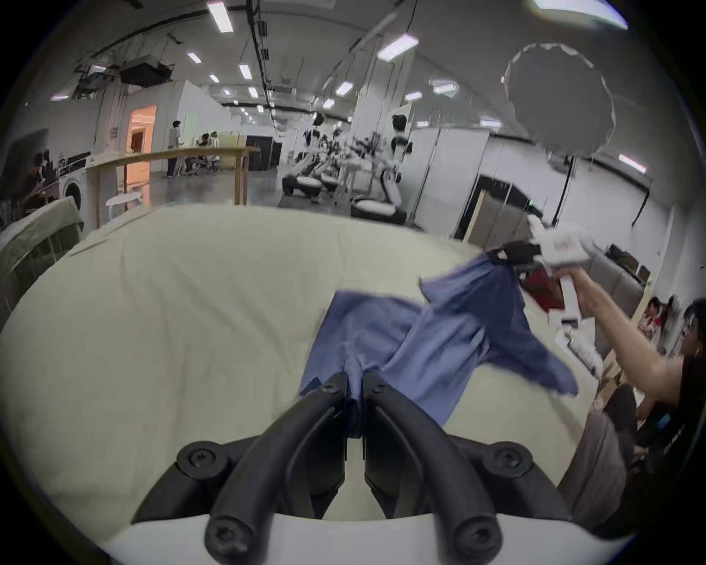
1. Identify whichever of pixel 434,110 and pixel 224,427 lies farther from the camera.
Pixel 434,110.
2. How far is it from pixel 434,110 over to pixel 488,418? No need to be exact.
9155 millimeters.
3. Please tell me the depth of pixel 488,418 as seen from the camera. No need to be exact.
221 millimeters.
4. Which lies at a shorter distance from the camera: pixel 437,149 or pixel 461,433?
Pixel 461,433.
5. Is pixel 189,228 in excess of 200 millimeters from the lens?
Yes.
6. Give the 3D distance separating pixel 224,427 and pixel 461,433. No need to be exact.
278 millimeters.
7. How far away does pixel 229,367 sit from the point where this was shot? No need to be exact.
213 millimeters.
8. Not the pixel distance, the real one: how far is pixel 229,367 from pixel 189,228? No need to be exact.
541 millimeters.
